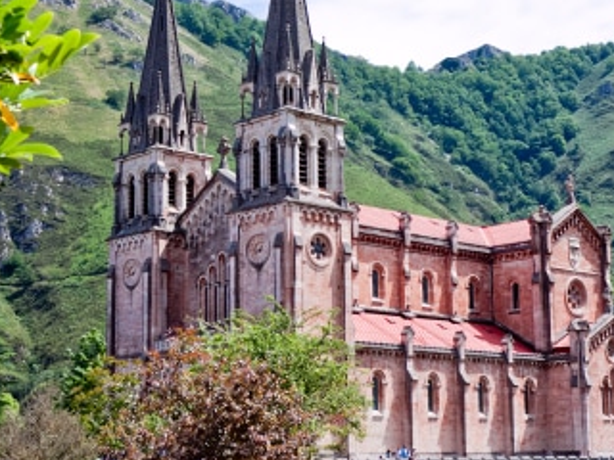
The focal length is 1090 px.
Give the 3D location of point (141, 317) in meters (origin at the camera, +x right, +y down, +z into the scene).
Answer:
(-8.32, 4.38, 54.52)

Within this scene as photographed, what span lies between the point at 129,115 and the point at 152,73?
8.25ft

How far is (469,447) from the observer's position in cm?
5084

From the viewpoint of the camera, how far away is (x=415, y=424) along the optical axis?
1920 inches

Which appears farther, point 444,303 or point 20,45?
point 444,303

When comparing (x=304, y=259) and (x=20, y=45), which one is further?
(x=304, y=259)

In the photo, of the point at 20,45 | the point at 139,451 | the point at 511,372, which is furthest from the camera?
the point at 511,372

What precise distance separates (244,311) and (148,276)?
9.60 metres

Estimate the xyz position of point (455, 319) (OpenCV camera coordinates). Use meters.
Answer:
(7.74, 4.65, 57.12)

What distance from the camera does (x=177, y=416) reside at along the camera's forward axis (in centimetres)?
2608

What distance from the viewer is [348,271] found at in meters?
48.6

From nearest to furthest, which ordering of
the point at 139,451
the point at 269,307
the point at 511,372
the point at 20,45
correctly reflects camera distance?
the point at 20,45 < the point at 139,451 < the point at 269,307 < the point at 511,372

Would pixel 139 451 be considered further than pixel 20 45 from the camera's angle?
Yes

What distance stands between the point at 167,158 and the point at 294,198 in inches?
422

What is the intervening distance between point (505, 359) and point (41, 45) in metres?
51.8

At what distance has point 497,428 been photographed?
173 feet

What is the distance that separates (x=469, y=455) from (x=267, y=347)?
19.0m

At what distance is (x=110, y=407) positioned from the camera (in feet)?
100

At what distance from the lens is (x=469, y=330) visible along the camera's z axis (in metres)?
56.1

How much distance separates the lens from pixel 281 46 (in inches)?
1950

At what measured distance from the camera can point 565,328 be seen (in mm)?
57430

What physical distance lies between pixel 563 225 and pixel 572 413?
10.6 m

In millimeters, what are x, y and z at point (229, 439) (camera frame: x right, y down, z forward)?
(-1781, 4813, 24955)
